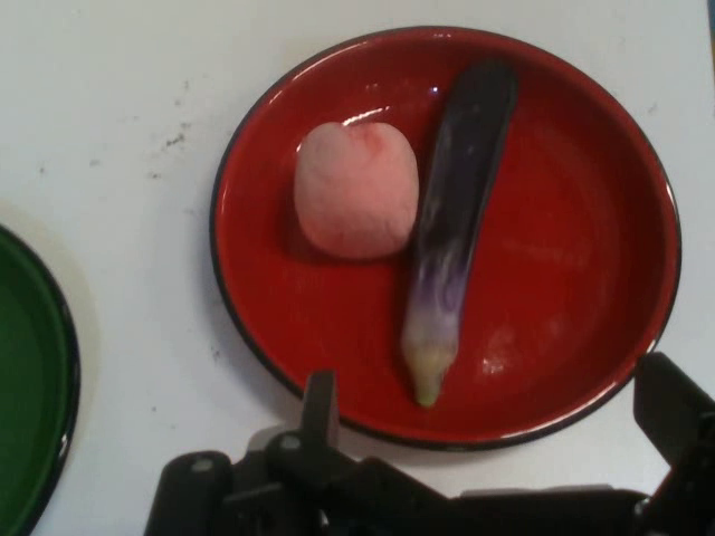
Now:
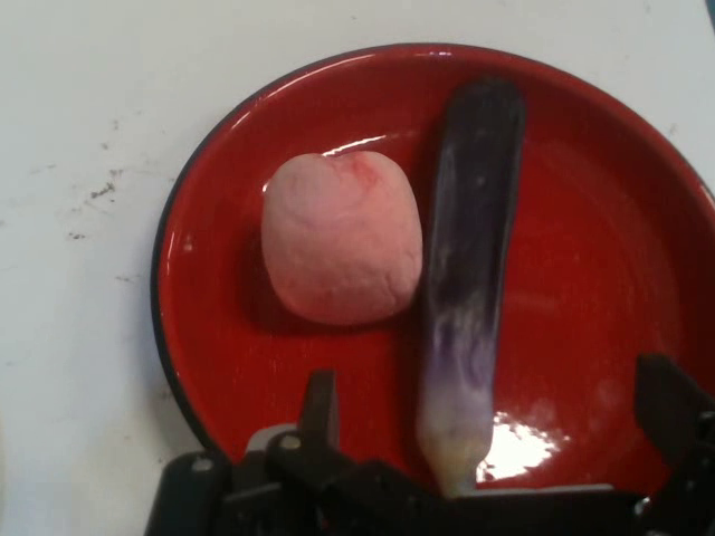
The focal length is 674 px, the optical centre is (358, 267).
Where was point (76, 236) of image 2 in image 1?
[154, 176]
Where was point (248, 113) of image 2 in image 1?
[286, 87]
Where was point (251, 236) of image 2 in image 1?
[288, 184]
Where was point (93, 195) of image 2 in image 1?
[167, 143]
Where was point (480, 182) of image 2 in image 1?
[470, 152]
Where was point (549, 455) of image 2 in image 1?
[503, 367]
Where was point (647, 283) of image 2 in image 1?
[604, 240]
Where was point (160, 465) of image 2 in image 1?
[211, 351]
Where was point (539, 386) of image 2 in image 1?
[503, 316]
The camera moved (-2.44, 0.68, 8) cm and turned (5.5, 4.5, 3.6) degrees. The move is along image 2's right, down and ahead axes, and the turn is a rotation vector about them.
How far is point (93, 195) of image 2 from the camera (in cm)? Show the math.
Match in image 1: (167, 143)
Lens distortion: small
Corrected for the turn = (167, 143) rotated by (-5.5, -4.5, -3.6) degrees = (106, 221)
Shift in y = 221 − 195 = 26 px
Pixels from centre = 221 − 267 = -46 px
Depth = (focal length × move down − pixels from centre × move ahead) / shift = (674 × 0.68 − (-46) × 8) / 26 = (458.32 − (-368)) / 26 = 826.32 / 26 = 31.8 cm
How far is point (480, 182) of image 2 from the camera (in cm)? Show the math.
Match in image 1: (470, 152)
Lens distortion: small
Corrected for the turn = (470, 152) rotated by (-5.5, -4.5, -3.6) degrees = (410, 213)
Shift in x = 410 − 480 = -70 px
Pixels from centre = 410 − 358 = 52 px
Depth = (focal length × move right − pixels from centre × move ahead) / shift = (674 × (-2.44) − 52 × 8) / (-70) = (-1644.56 − 416) / (-70) = -2060.56 / (-70) = 29.4 cm
